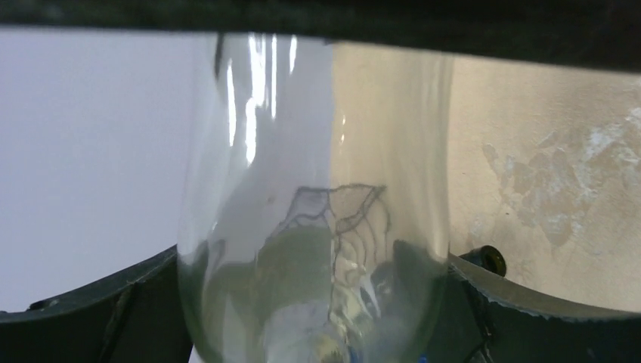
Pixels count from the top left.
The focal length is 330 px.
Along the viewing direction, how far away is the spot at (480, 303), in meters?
0.08
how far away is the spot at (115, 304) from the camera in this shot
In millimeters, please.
76
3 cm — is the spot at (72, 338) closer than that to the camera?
No
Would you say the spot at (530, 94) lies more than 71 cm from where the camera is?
No
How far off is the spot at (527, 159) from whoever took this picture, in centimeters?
30
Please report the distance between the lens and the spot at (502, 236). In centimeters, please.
32
